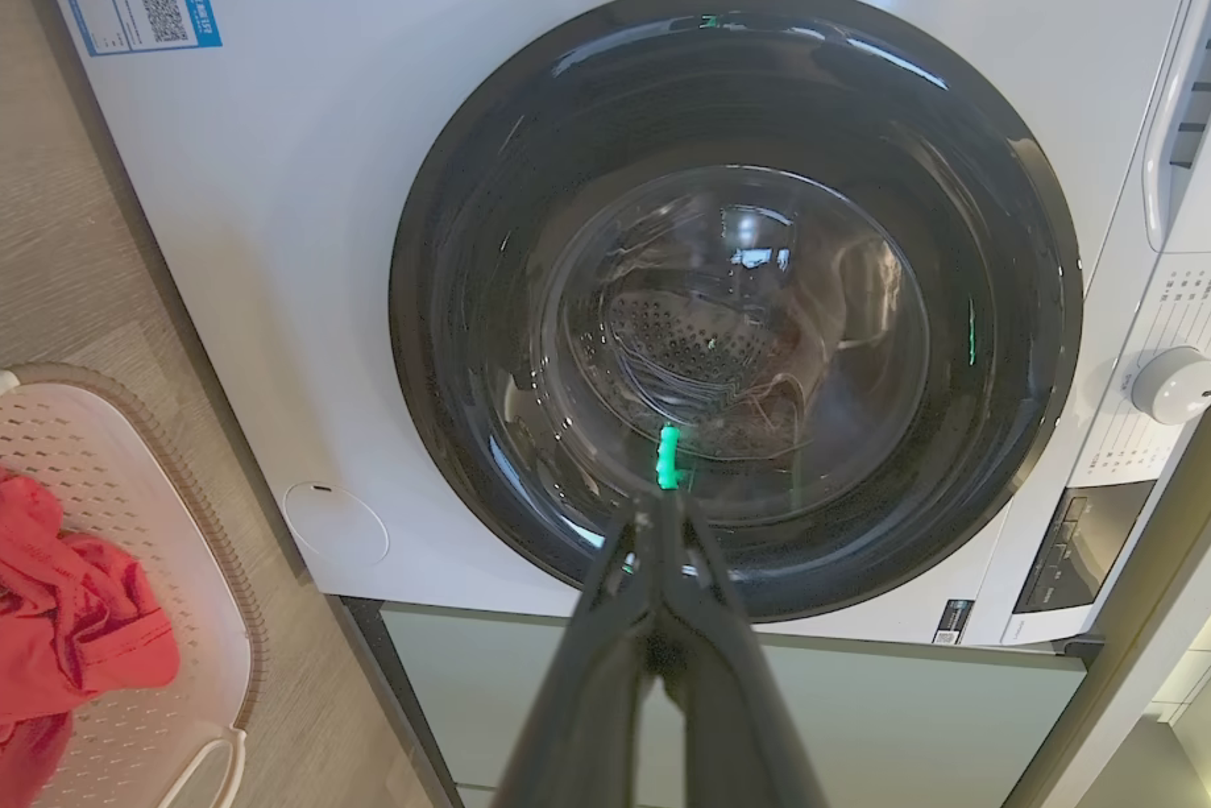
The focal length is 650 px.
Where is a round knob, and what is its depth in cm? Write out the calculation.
Pixel: (1174, 384)
Opposite edges: (1153, 418), (1200, 351)
Apparent size = sqrt((1200 - 1153)**2 + (418 - 351)**2) = 82 px
True size ~ 5.1 cm
Distance from the camera = focal length * true size / apparent size = 650 * 5.1 / 82 = 40.4 cm
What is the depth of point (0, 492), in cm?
36.2
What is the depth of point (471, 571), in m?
0.654
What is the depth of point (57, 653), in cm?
38.7
